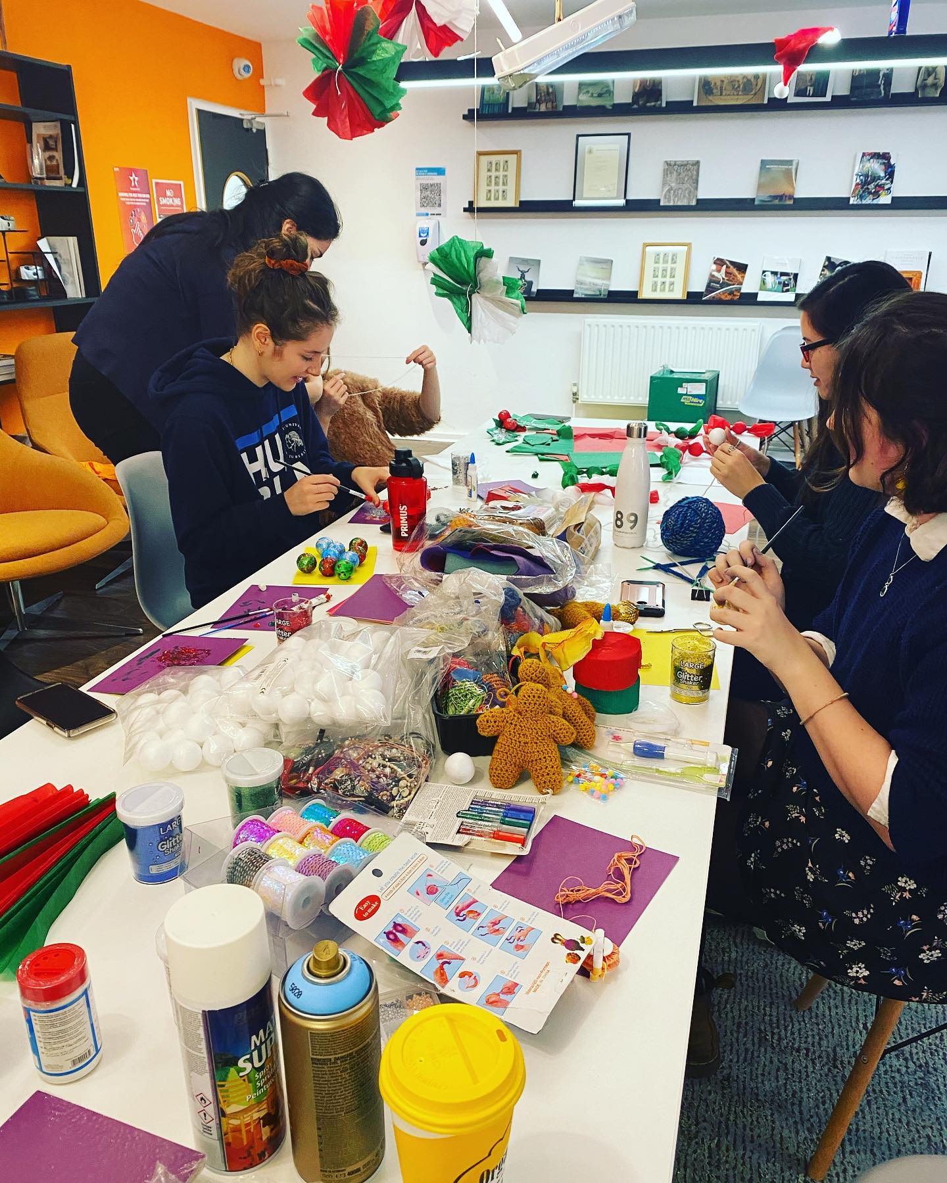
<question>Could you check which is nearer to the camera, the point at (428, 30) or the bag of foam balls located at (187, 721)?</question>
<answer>The bag of foam balls located at (187, 721).</answer>
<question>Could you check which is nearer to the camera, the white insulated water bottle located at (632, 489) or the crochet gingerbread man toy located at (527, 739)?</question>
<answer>The crochet gingerbread man toy.</answer>
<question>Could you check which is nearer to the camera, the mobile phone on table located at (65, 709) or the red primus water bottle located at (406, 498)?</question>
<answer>The mobile phone on table.</answer>
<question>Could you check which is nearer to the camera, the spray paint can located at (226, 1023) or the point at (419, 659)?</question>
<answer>The spray paint can located at (226, 1023).</answer>
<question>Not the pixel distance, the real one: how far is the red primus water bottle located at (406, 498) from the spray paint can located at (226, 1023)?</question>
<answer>1.27 m.</answer>
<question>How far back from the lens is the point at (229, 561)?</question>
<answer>2.12 m.</answer>
